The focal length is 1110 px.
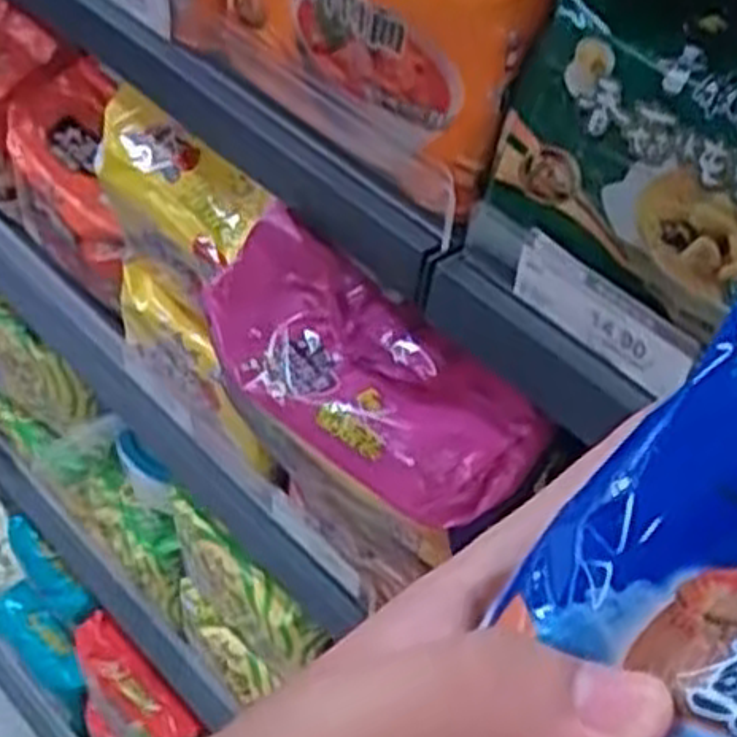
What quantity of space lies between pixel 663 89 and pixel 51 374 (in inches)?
33.81

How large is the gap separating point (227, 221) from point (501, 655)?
57.0cm

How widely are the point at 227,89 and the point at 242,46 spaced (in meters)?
0.055

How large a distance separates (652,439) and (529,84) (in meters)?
0.339

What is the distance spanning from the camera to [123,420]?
45.37 inches

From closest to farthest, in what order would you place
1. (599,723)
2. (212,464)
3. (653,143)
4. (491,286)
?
(599,723), (653,143), (491,286), (212,464)

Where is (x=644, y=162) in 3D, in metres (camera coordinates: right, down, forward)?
(0.117, -0.087, 0.476)

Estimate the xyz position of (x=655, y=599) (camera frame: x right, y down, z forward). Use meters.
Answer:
(0.050, 0.041, 0.195)

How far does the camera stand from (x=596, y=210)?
0.503 m

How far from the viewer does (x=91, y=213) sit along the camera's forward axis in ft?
3.203

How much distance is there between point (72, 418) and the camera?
120.6 centimetres

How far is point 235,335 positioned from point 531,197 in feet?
0.681

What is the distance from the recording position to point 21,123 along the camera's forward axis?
1.024 m

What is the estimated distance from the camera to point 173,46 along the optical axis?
2.246 ft

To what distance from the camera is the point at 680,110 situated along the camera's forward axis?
460mm

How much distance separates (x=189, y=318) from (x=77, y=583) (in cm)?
72.4

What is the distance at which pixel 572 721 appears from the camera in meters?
0.185

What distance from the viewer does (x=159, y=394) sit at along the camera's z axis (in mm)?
972

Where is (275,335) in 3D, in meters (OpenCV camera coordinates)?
(-0.053, -0.019, 0.636)

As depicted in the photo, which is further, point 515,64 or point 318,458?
point 318,458

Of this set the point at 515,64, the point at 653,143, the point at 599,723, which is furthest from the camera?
the point at 515,64

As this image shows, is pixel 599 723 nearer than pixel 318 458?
Yes

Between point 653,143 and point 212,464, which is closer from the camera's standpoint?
point 653,143
